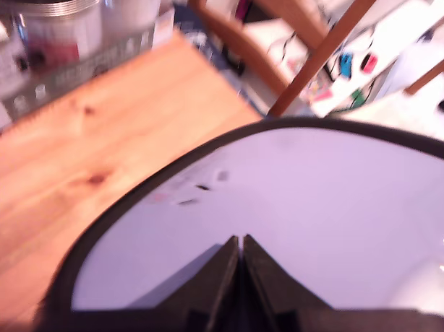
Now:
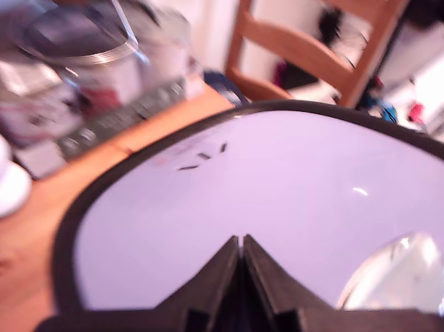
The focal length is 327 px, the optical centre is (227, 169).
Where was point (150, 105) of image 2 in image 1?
[112, 57]
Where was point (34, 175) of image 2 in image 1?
out of view
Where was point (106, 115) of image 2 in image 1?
[63, 71]
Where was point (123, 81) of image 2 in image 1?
[84, 33]
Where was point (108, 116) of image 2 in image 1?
[64, 72]
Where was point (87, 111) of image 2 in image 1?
[39, 66]
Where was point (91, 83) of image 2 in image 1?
[47, 36]
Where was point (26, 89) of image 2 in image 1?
out of view
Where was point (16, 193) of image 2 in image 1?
out of view
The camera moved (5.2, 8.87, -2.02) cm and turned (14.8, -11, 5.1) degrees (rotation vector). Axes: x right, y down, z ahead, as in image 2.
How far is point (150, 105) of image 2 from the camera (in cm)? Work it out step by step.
Same point in image 1: (112, 57)
Lens distortion: small
With the camera's turn undone = (112, 57) rotated by (-14.8, 11, -5.1) degrees = (178, 156)
Shift in y = 156 - 105 = 51 px
Pixels from centre = 156 - 169 = -13 px
Depth = (focal length * move down - pixels from centre * move ahead) / shift = (327 * 8.87 - (-13) * (-2.02)) / 51 = (2900.49 - 26.26) / 51 = 2874.23 / 51 = 56.4 cm
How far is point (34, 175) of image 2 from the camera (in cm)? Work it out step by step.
Same point in image 1: out of view, so can't triangulate
Estimated depth ~ 47.6 cm
